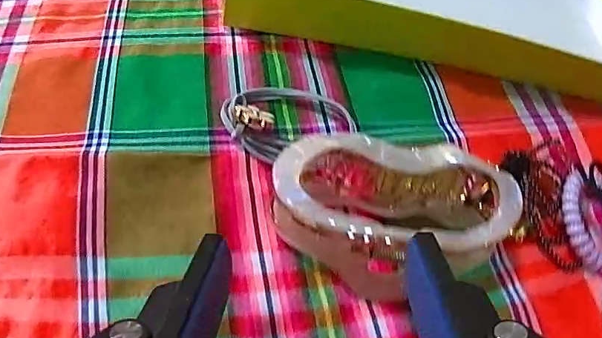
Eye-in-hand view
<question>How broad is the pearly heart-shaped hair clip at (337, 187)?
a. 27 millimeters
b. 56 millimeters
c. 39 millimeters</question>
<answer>b</answer>
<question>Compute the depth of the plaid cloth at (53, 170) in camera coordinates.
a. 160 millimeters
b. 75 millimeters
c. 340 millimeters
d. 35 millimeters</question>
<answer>a</answer>
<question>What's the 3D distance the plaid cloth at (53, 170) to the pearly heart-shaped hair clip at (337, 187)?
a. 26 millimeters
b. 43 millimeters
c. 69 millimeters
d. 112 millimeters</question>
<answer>d</answer>
